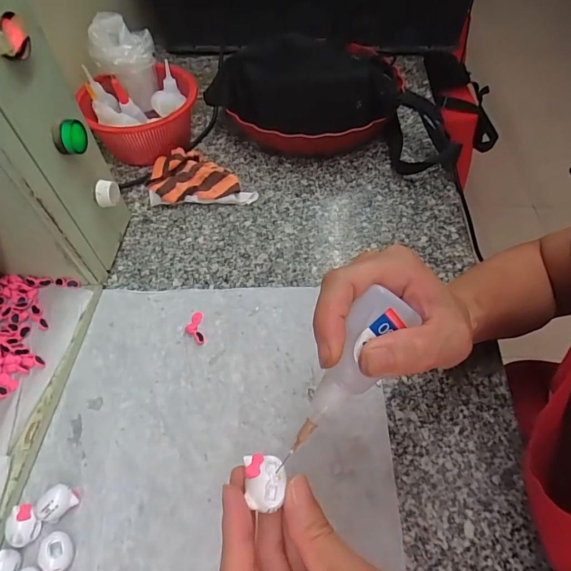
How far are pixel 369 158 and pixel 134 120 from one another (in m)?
0.305

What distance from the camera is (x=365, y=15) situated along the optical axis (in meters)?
0.644

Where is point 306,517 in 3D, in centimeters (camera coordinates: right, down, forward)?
(1.0, 11.0, 19.1)

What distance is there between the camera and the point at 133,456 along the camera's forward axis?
32.6cm

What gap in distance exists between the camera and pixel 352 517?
303 mm

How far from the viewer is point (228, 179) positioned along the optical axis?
1.599 ft

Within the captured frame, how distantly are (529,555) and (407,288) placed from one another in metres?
0.233

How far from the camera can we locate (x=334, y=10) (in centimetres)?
64.6

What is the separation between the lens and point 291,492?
0.196 metres

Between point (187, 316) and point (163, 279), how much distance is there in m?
0.058

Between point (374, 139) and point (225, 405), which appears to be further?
point (374, 139)

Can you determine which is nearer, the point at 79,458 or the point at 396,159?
the point at 79,458

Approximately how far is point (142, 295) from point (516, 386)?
16.60 inches

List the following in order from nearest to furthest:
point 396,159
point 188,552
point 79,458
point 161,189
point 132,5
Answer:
1. point 188,552
2. point 79,458
3. point 161,189
4. point 396,159
5. point 132,5

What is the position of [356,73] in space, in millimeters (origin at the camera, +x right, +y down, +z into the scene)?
(89, -267, 507)

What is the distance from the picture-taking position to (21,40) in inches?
11.23

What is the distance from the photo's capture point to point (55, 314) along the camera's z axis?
387 mm

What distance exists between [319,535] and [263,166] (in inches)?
17.53

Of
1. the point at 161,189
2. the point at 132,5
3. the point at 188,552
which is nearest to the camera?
the point at 188,552

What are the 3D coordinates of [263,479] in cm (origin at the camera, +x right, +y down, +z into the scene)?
(-1.1, 9.5, 19.9)

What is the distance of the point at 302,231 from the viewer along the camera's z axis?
0.467 m

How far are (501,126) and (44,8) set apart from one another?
1.592 m
